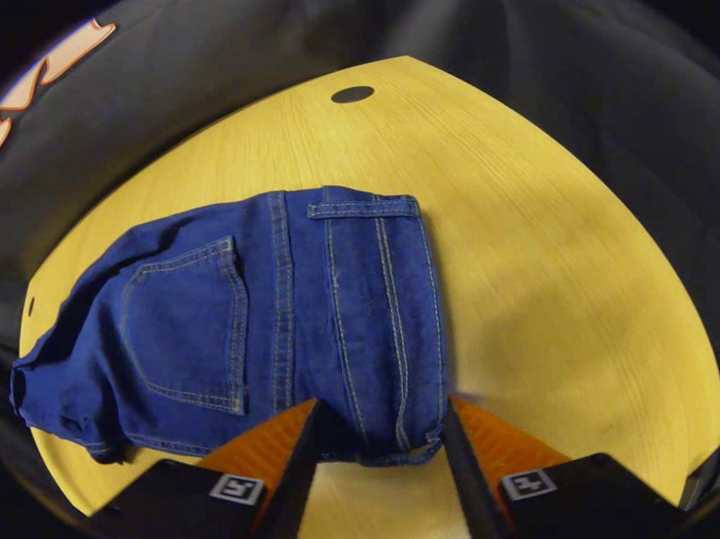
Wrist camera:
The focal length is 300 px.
how far between the jeans at [270, 316] and the back pocket at [182, 320]
(in inches) Round it. -> 2 inches
I need to know if the waist at [381, 445] is closer than 8 inches to the camera. -> yes
How far apart, point to point, are the point at [238, 125] and the waist at [381, 445]? (in inches) Round it. -> 18 inches
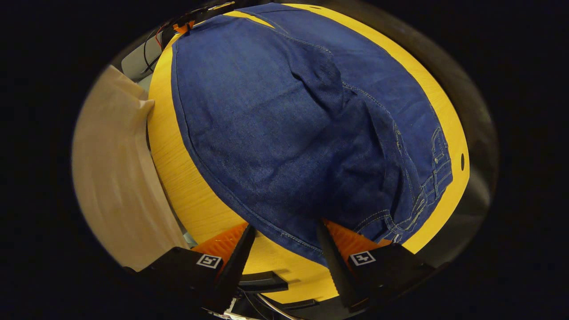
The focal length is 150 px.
how far between the jeans at [275, 120] and the point at [195, 107]
(in inches) Round it. -> 4 inches
I need to know if the jeans at [275, 120] is closer than 10 inches to the camera. -> yes
How far apart, point to point, are the point at [260, 111] and the point at [198, 174]? (in inches) Round it. -> 4 inches
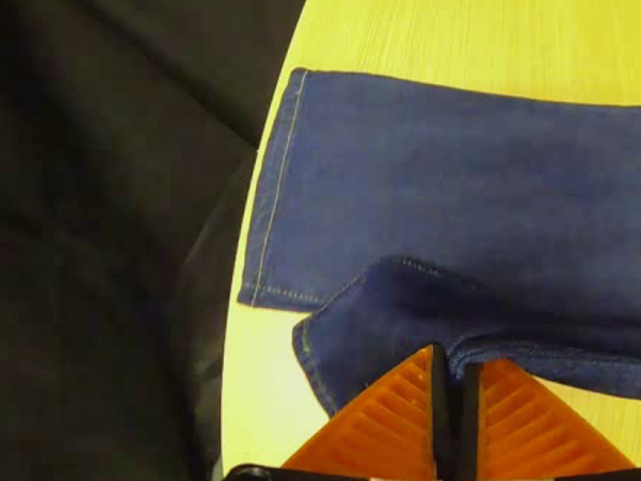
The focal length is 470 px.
how far between the point at [236, 413] and the point at [390, 445]
(in inches) Round it. -> 9 inches
I need to know if the point at [521, 268] is closer than 5.5 inches to the camera. -> no
How far apart, point to point, are the point at [525, 477] and the point at [521, 268]? (in inches) Round it. -> 8 inches
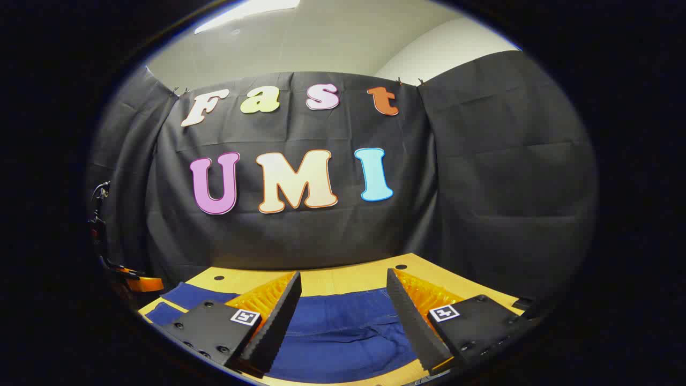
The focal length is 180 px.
how far between the jeans at [343, 327] and the point at [268, 145]
(in inches) Round it. -> 34 inches
I need to know if the point at [376, 96] is closer than 20 inches to the camera. -> no
How far apart, point to point, are the point at [373, 288] and the point at [270, 229]? (in inches) Round it. -> 21 inches
